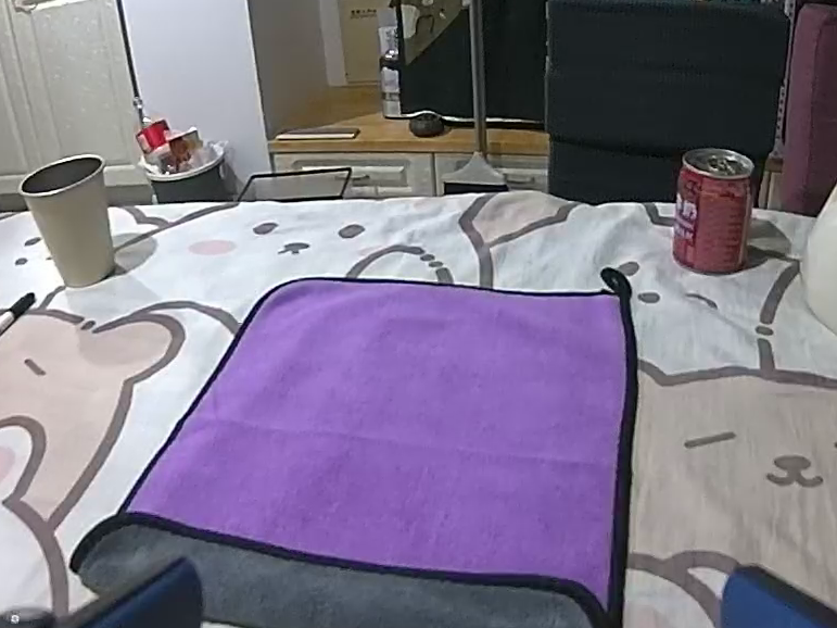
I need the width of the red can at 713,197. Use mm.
The red can at 713,197 is roughly 59 mm across.
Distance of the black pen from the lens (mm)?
The camera is separated from the black pen by 660 mm.
